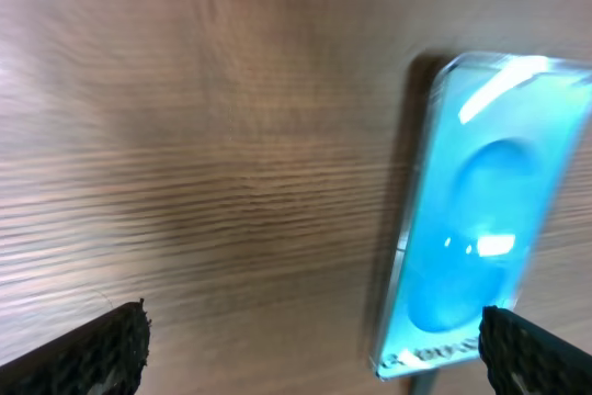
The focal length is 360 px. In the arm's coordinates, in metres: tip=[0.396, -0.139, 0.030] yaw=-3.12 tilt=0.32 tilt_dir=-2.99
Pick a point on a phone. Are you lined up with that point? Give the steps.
Phone: pixel (513, 102)
Going straight down, the gripper lands at: (286, 254)
Error right in the picture ≈ 0.078 m
Error up in the picture ≈ 0.051 m
Picture right, in the arm's axes = (cos(yaw), sin(yaw)) = (cos(-3.12), sin(-3.12)) = (-1.000, -0.022)
Picture up, in the arm's axes = (-sin(yaw), cos(yaw)) = (0.022, -1.000)
Move = error right × picture right + error up × picture up = 0.078 × (-1.000, -0.022) + 0.051 × (0.022, -1.000) = (-0.077, -0.053) m
New position = tip + move = (0.396, -0.139) + (-0.077, -0.053) = (0.319, -0.192) m
Length of the move = √((-0.077)² + (-0.053)²) = 0.093 m
Lined up (within 0.02 m)? 0.093 ≥ 0.02, so no
